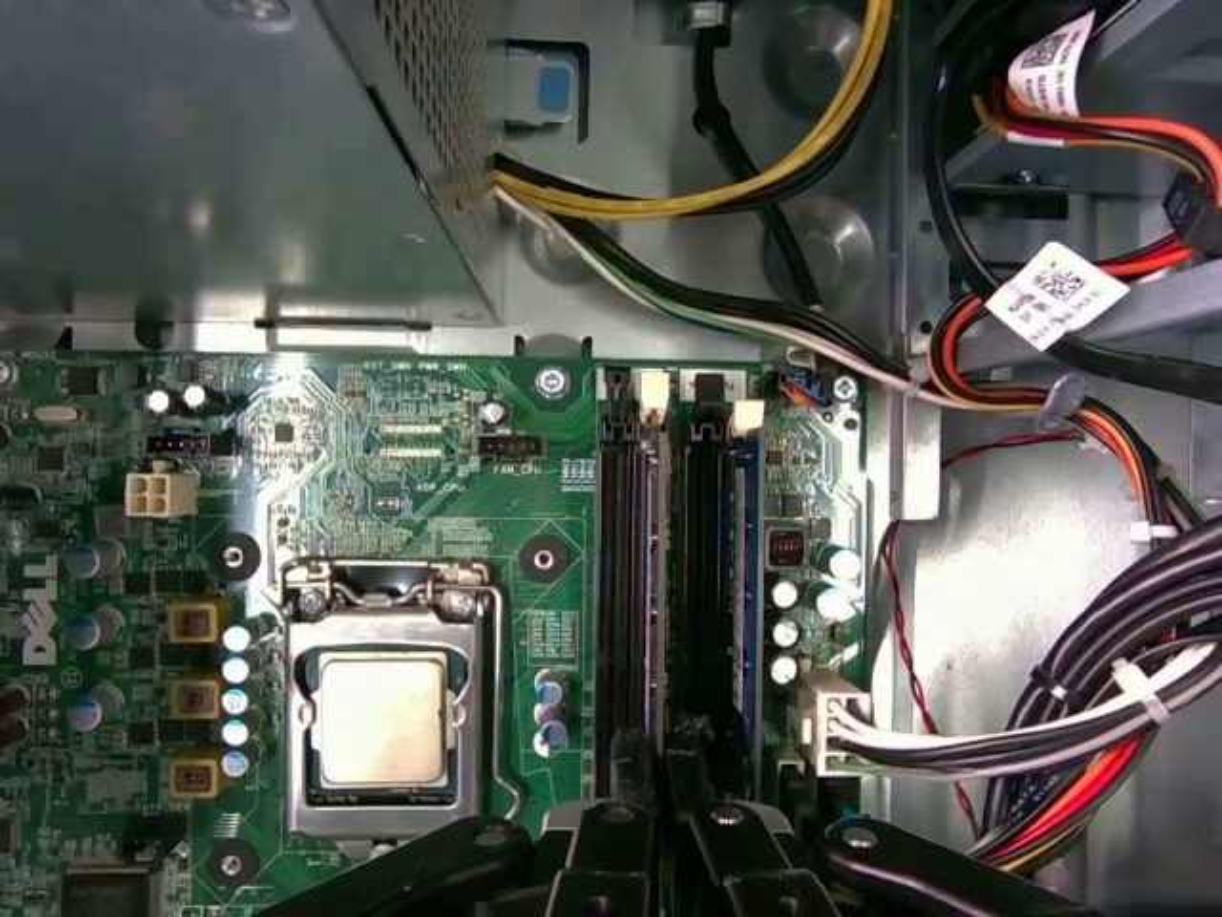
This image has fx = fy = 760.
Pulling the green motherboard at 184,495 toward the side edge of the photo it's closest to: right or left?
Answer:
Left
To slide the square silver processor socket to the horizontal centre of the photo, which way should it move, right or left?
Answer:
Right
Would taping a card over the left half of the image leave the square silver processor socket mostly uncovered?
Answer:
No
